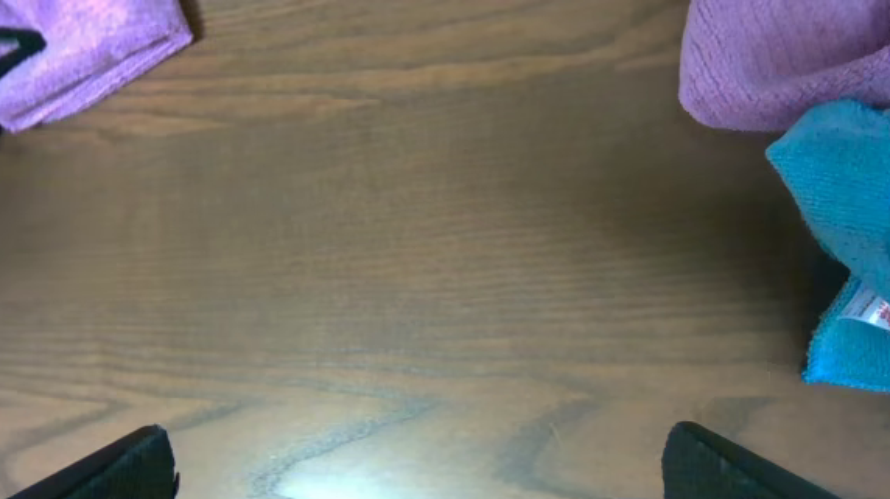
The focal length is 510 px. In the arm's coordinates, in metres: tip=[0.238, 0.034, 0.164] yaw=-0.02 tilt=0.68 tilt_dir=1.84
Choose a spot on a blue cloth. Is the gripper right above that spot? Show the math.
Blue cloth: at (842, 154)
Going straight down, the gripper lands at: (488, 415)
Error right in the image ≈ 0.145 m
Error up in the image ≈ 0.103 m
Image right, in the arm's axes = (cos(yaw), sin(yaw)) = (cos(-0.02), sin(-0.02)) = (1.000, -0.020)
Image up, in the arm's axes = (-sin(yaw), cos(yaw)) = (0.020, 1.000)
Move = error right × image right + error up × image up = 0.145 × (1.000, -0.020) + 0.103 × (0.020, 1.000) = (0.147, 0.100) m
Goal = tip + move = (0.238, 0.034) + (0.147, 0.100) = (0.385, 0.134) m
Length of the move = √(0.147² + 0.100²) = 0.178 m
Lined up (within 0.02 m)? 0.178 ≥ 0.02, so no
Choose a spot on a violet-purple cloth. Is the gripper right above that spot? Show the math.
Violet-purple cloth: at (780, 55)
Going straight down, the gripper lands at: (488, 415)
Error right in the image ≈ 0.150 m
Error up in the image ≈ 0.174 m
Image right, in the arm's axes = (cos(yaw), sin(yaw)) = (cos(-0.02), sin(-0.02)) = (1.000, -0.020)
Image up, in the arm's axes = (-sin(yaw), cos(yaw)) = (0.020, 1.000)
Move = error right × image right + error up × image up = 0.150 × (1.000, -0.020) + 0.174 × (0.020, 1.000) = (0.153, 0.171) m
Goal = tip + move = (0.238, 0.034) + (0.153, 0.171) = (0.391, 0.205) m
Length of the move = √(0.153² + 0.171²) = 0.229 m
Lined up (within 0.02 m)? 0.229 ≥ 0.02, so no
